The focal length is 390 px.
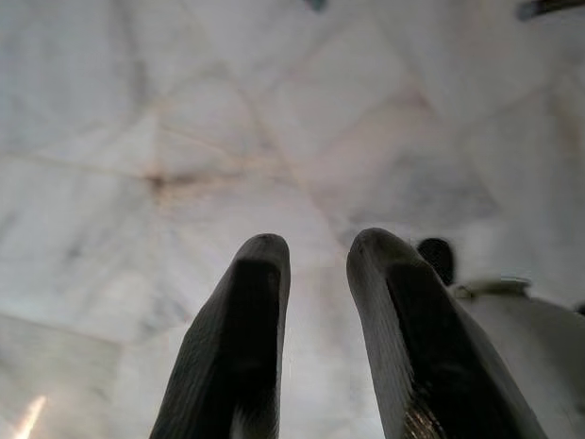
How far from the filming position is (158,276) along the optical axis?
72.2cm

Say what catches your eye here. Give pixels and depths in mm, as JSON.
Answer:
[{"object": "pale tiled floor", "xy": [158, 119], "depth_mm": 748}]

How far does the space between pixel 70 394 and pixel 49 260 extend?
27.3 centimetres

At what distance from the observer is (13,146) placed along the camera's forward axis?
80.6 centimetres

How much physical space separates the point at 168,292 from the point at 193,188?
0.20 meters

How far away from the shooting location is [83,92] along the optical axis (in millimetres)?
784

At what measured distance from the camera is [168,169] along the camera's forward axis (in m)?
0.73

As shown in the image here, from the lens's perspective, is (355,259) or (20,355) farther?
(20,355)

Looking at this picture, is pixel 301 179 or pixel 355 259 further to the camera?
pixel 301 179

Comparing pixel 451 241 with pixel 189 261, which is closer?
pixel 451 241

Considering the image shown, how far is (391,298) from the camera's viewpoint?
0.224ft

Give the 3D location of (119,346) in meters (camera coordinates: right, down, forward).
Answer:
(-0.336, 0.246, 0.746)

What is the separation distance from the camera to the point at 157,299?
72.2 cm

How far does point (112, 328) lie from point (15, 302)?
235 mm

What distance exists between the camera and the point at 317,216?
2.162ft

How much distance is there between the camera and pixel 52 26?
80.0 centimetres

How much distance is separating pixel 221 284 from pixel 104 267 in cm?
77.2

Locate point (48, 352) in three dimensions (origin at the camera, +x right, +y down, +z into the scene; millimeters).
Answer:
(-497, 271, 784)
